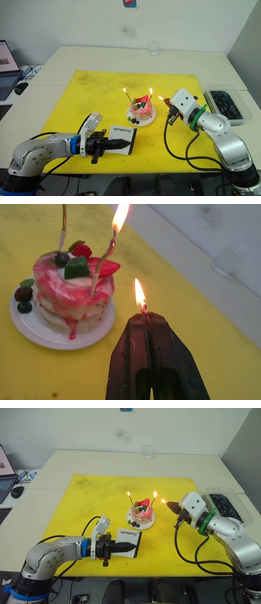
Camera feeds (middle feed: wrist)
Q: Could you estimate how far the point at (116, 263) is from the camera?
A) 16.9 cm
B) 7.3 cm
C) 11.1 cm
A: A
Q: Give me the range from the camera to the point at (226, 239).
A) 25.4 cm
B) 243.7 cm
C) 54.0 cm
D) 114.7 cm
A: C
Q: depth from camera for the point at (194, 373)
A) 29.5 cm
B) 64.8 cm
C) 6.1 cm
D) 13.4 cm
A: C
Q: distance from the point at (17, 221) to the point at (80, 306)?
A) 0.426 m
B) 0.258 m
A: B
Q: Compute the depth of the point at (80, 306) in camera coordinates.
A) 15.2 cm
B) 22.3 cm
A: A
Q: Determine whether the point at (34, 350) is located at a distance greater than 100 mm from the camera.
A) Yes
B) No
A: A
